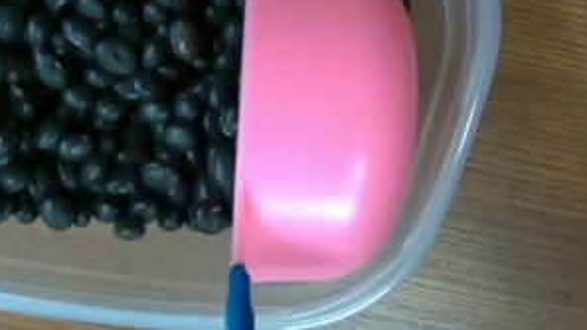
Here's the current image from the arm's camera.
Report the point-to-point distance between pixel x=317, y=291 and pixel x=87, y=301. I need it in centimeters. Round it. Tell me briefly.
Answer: Around 6 centimetres.
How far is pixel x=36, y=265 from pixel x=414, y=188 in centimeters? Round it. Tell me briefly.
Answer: Somewhere around 10 centimetres.
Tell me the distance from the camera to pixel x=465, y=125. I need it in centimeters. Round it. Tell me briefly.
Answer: Close to 15 centimetres.
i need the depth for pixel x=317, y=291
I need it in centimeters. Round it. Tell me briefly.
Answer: 17 centimetres.
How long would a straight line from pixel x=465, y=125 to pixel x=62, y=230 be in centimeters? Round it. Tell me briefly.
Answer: approx 11 centimetres
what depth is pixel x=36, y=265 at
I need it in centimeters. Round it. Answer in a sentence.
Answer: It's roughly 16 centimetres from the lens.
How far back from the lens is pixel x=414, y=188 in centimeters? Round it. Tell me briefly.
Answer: Estimated at 17 centimetres.
